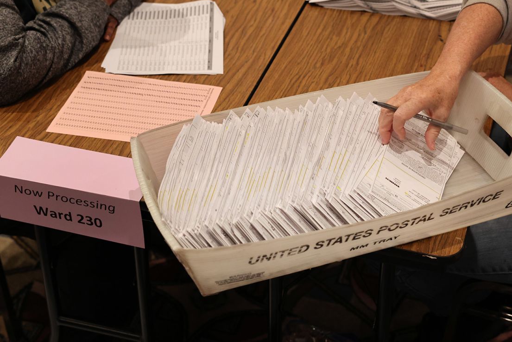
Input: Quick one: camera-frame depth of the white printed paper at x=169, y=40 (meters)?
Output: 1.5 meters.
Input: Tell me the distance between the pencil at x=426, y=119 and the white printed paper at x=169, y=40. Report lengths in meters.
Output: 0.5 meters.
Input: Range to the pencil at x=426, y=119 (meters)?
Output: 1.2 meters.
